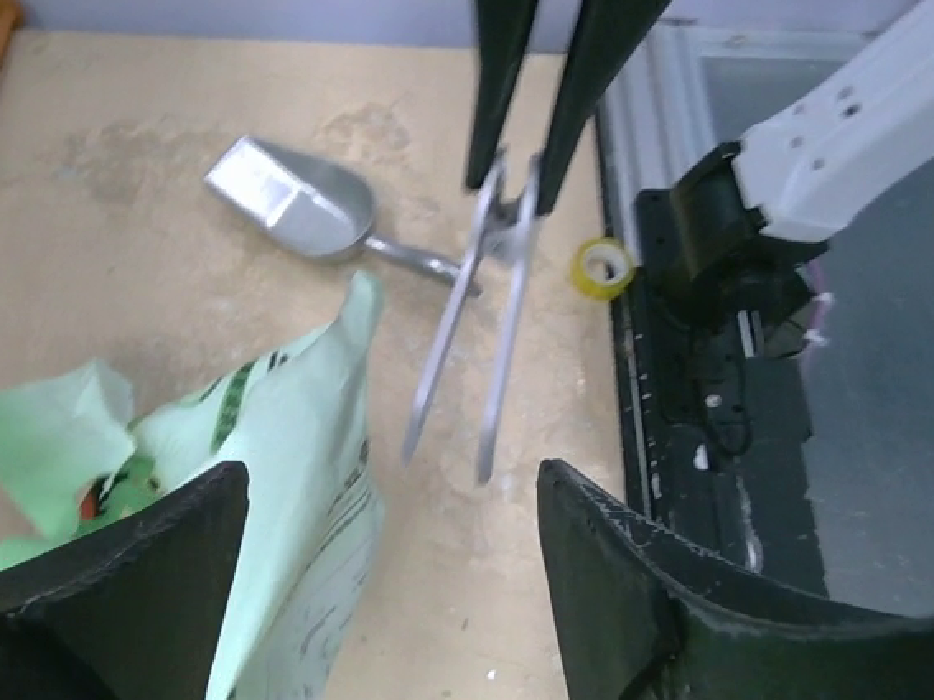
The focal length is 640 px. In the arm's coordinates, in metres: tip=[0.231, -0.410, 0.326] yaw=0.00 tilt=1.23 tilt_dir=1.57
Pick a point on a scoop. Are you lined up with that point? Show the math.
Scoop: pixel (310, 201)
Going straight down, the gripper lands at: (404, 581)
Error right in the picture ≈ -0.078 m
Error up in the picture ≈ 0.290 m
Picture right, in the arm's axes = (cos(yaw), sin(yaw)) = (cos(0.00), sin(0.00)) = (1.000, 0.000)
Picture up, in the arm's axes = (-sin(yaw), cos(yaw)) = (0.000, 1.000)
Move = error right · picture right + error up · picture up = -0.078 · (1.000, 0.000) + 0.290 · (0.000, 1.000) = (-0.078, 0.290) m
New position = tip + move = (0.231, -0.410) + (-0.078, 0.290) = (0.153, -0.120) m
Distance to move = √((-0.078)² + 0.290²) = 0.300 m
Lined up (within 0.02 m)? 0.300 ≥ 0.02, so no
